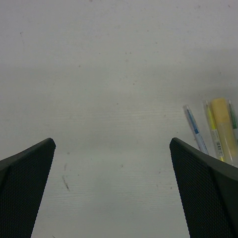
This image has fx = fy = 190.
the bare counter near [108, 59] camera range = 35 cm
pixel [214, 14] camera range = 37 cm
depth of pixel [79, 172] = 32 cm
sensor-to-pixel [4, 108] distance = 33 cm
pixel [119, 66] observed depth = 35 cm
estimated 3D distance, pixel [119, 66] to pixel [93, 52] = 5 cm
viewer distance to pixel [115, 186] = 32 cm
